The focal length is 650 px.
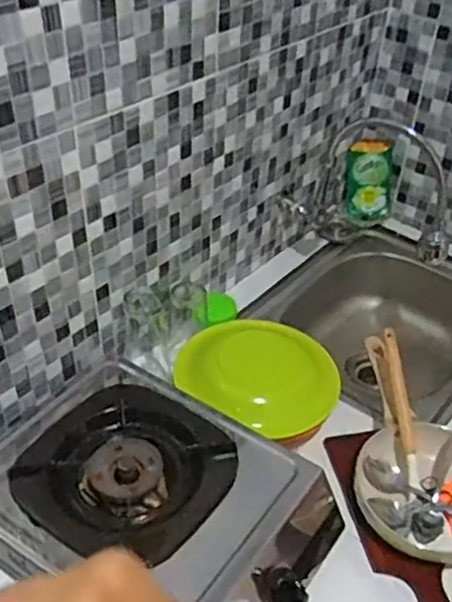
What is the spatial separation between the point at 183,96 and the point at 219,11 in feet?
0.361

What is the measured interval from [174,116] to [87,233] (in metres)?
0.190

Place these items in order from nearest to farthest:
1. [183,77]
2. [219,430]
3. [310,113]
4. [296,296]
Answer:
1. [219,430]
2. [183,77]
3. [310,113]
4. [296,296]

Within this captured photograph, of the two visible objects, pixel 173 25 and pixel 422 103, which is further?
pixel 422 103

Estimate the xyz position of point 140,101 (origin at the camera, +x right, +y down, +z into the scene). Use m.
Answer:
(-0.101, -0.235, 0.814)

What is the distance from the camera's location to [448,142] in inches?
48.66

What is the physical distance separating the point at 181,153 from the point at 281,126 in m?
0.242

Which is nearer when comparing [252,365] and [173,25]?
[173,25]

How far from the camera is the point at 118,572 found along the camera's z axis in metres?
0.281

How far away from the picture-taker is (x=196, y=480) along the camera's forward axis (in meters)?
0.736

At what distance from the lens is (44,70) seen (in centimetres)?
68.8

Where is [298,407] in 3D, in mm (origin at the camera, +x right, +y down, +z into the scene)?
(100, 147, 875)

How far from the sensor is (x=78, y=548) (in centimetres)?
65.3

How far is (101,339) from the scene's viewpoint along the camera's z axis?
93.9 cm

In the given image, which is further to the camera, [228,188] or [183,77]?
[228,188]

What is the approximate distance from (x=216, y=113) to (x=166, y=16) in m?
0.166

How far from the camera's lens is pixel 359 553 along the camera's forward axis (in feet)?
2.526

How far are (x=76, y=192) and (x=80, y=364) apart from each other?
0.850ft

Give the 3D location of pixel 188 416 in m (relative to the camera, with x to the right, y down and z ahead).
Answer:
(-0.046, 0.141, 0.776)

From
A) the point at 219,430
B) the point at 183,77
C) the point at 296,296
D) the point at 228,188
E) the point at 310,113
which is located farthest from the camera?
the point at 296,296

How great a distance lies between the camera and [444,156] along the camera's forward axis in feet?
4.117

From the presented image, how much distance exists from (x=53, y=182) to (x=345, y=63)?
627 mm

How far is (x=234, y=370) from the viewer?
0.892 metres
